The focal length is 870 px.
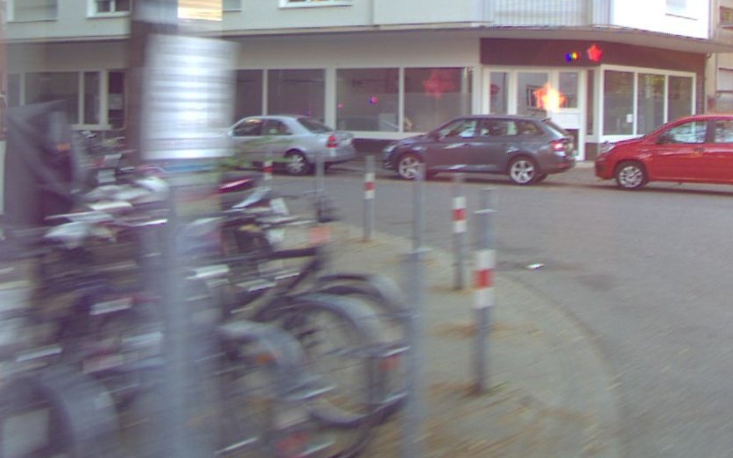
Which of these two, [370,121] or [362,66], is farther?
[362,66]

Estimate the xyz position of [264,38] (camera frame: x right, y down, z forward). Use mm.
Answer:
(-2911, -5250, 24488)

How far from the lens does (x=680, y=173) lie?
18.2 metres

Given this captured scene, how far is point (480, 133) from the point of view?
63.5 ft

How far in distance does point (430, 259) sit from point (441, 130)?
34.1 feet

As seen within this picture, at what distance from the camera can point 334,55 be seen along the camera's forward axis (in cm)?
2412

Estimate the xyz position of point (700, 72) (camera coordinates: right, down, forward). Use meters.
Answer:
(10.03, -4.69, 28.14)

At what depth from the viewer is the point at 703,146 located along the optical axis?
17924 mm

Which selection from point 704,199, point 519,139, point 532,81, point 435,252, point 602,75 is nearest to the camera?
point 435,252

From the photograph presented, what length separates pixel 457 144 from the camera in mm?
19460

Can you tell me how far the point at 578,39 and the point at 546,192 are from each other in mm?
7977

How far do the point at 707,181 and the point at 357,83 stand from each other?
10086 millimetres

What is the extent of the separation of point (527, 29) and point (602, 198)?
728cm

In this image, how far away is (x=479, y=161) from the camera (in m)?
19.4

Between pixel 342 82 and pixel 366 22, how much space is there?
2064mm

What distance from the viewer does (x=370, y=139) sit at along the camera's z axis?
24.3m

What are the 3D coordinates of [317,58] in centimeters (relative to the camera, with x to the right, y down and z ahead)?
(-138, -463, 2429)

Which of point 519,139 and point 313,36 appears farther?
point 313,36

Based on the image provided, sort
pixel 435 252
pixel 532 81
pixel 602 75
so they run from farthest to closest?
1. pixel 532 81
2. pixel 602 75
3. pixel 435 252

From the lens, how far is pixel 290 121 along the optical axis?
68.2 ft

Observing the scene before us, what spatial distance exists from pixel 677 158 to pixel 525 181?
2894 millimetres

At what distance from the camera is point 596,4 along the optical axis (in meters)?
23.3

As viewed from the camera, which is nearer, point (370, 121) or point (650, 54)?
point (370, 121)
